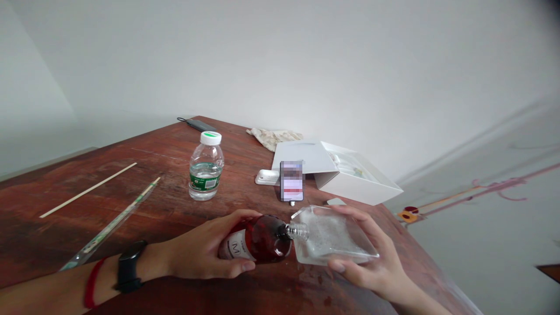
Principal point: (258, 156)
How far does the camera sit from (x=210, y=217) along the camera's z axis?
0.30 meters

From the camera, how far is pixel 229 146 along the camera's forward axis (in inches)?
24.02

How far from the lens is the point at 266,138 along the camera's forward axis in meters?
0.72

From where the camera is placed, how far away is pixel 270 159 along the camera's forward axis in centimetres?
59.1

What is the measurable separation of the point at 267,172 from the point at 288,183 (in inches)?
2.87

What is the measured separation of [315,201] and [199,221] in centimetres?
33.3

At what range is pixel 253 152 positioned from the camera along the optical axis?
0.61 meters

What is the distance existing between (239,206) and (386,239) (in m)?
0.27

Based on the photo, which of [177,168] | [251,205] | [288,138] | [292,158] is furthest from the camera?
[288,138]

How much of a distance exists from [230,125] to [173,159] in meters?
0.51

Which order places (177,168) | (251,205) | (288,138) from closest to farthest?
(251,205) → (177,168) → (288,138)

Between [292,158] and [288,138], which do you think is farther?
[288,138]

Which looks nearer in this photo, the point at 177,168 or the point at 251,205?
the point at 251,205

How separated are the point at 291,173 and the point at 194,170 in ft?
0.86

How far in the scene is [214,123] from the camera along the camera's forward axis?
0.82 metres

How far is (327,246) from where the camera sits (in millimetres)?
168

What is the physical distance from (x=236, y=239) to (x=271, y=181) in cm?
24.2

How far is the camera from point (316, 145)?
60.2 centimetres

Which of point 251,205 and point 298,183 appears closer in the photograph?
point 251,205

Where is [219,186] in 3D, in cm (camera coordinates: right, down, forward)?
(-11.0, 11.2, 38.3)

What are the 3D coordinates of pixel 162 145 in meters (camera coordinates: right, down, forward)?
(-0.341, -0.056, 0.484)

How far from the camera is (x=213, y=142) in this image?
0.740 feet

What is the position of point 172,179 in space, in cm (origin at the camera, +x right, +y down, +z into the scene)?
(-22.9, 8.1, 36.2)
